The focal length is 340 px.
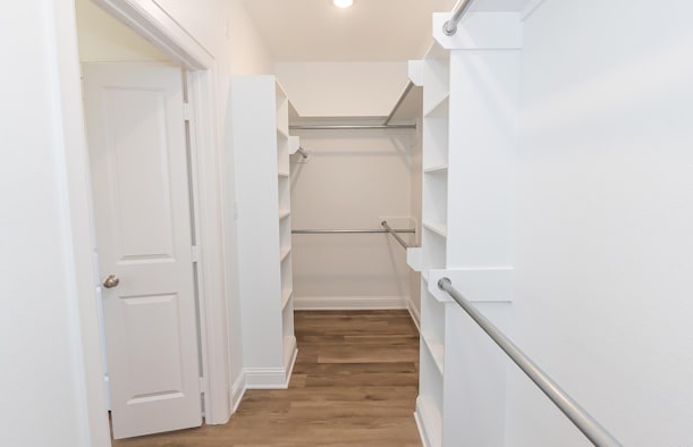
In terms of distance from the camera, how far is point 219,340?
2.03 metres

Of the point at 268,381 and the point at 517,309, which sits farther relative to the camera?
the point at 268,381

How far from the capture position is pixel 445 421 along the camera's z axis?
1527 mm

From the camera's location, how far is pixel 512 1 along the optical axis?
1.32 meters

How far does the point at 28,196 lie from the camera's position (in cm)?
78

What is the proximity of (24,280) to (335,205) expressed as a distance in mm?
3240

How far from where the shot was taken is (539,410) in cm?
128

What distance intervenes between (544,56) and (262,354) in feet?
7.76

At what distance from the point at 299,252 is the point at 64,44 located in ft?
10.6

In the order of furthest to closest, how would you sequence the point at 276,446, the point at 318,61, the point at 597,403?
the point at 318,61, the point at 276,446, the point at 597,403

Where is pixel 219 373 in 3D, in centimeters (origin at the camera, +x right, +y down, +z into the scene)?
(-75, 89, 203)

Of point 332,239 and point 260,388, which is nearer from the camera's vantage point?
point 260,388

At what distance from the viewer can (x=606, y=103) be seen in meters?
0.94

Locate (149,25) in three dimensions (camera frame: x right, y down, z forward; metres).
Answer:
(-0.78, -0.78, 1.36)

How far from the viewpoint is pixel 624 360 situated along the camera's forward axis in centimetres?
89

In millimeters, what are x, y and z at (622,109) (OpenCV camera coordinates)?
(727, -301, 889)

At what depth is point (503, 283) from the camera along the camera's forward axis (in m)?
1.48

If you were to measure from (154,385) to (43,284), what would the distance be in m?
1.40

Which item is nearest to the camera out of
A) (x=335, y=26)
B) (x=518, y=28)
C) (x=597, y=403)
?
(x=597, y=403)

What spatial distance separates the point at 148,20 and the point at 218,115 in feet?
2.34

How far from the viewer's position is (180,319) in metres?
1.94

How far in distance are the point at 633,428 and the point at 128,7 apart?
2011mm
